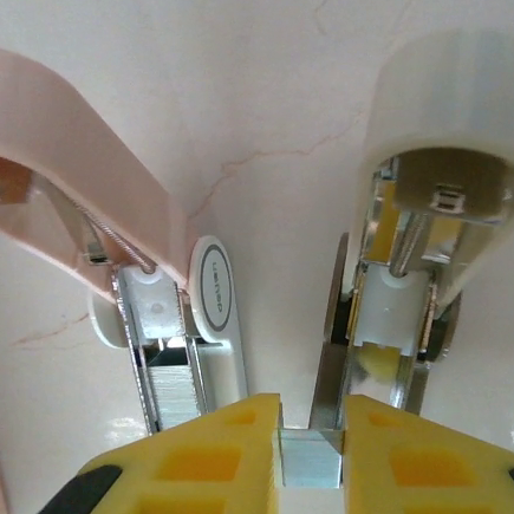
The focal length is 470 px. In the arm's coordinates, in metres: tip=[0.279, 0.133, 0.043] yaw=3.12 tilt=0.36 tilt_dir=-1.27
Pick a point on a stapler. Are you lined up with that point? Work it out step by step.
Stapler: at (451, 123)
Where the gripper would land: (314, 415)
Gap right in the image ≈ 0.018 m
Gap up in the image ≈ 0.052 m
Image right, in the arm's axes = (cos(yaw), sin(yaw)) = (cos(3.12), sin(3.12)) = (-1.000, 0.022)
Image up, in the arm's axes = (-sin(yaw), cos(yaw)) = (-0.022, -1.000)
Move = gap right × image right + gap up × image up = 0.018 × (-1.000, 0.022) + 0.052 × (-0.022, -1.000) = (-0.019, -0.052) m
New position = tip + move = (0.279, 0.133) + (-0.019, -0.052) = (0.260, 0.081) m
Length of the move = √((-0.019)² + (-0.052)²) = 0.055 m
Lined up (within 0.02 m)? 0.055 ≥ 0.02, so no
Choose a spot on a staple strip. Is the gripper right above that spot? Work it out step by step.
Staple strip: at (313, 462)
Where the gripper would land: (314, 415)
Gap right in the image ≈ 0.000 m
Gap up in the image ≈ -0.009 m
Image right, in the arm's axes = (cos(yaw), sin(yaw)) = (cos(3.12), sin(3.12)) = (-1.000, 0.022)
Image up, in the arm's axes = (-sin(yaw), cos(yaw)) = (-0.022, -1.000)
Move = gap right × image right + gap up × image up = 0.000 × (-1.000, 0.022) + (-0.009) × (-0.022, -1.000) = (0.000, 0.009) m
New position = tip + move = (0.279, 0.133) + (0.000, 0.009) = (0.279, 0.142) m
Length of the move = √(0.000² + 0.009²) = 0.009 m
Lined up (within 0.02 m)? 0.009 < 0.02, so yes
